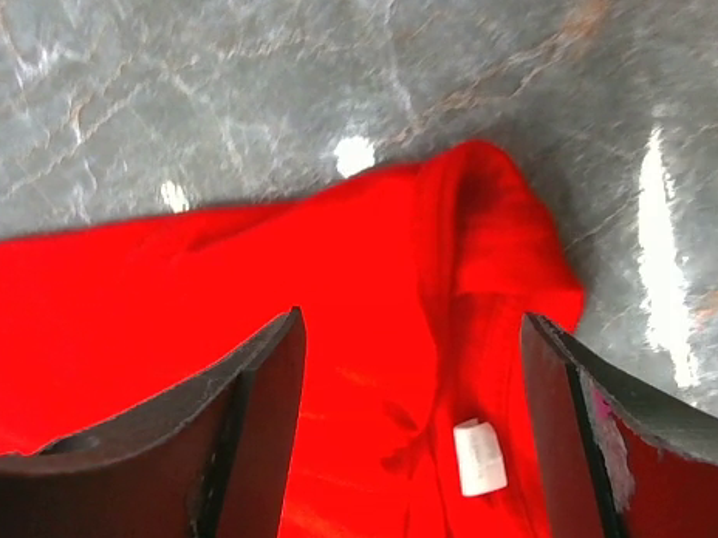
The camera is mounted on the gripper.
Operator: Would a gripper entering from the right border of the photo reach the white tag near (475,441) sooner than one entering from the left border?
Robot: Yes.
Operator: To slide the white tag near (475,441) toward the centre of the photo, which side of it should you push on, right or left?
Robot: Right.
